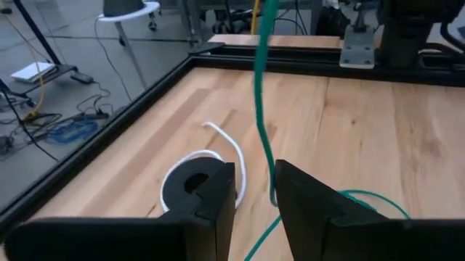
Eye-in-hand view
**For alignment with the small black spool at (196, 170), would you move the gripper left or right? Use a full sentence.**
The lateral correction needed for the small black spool at (196, 170) is to the left.

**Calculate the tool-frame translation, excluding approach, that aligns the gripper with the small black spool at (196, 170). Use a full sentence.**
The gripper should go 0.048 m to the left and 0.059 m down.

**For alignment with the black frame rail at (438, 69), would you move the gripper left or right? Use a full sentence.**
The lateral correction needed for the black frame rail at (438, 69) is to the right.

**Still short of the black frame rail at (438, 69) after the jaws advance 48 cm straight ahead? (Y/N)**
N

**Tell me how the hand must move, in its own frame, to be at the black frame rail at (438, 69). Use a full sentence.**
Go 0.283 m to the right, 0.026 m up and 0.251 m forward.

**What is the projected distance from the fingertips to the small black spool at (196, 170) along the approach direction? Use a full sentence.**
The approach-axis offset between the TCP and the small black spool at (196, 170) is 0.110 m.

